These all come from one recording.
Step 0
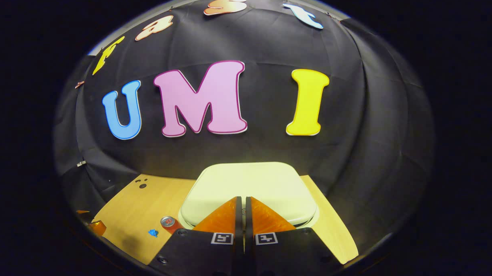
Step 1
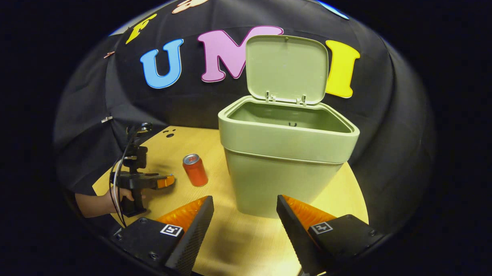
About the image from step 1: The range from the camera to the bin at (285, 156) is 15.0cm.
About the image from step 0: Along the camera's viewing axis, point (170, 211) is 40.3cm out.
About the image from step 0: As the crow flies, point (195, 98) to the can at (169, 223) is 48.1cm.
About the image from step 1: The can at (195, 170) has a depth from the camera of 34.5cm.
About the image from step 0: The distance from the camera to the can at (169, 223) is 24.5cm.
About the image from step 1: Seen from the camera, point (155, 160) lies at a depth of 50.3cm.
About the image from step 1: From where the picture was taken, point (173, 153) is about 55.5cm away.
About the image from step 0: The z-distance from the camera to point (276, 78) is 39.8cm.
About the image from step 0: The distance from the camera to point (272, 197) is 17.2cm.
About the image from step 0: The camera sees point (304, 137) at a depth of 49.8cm.
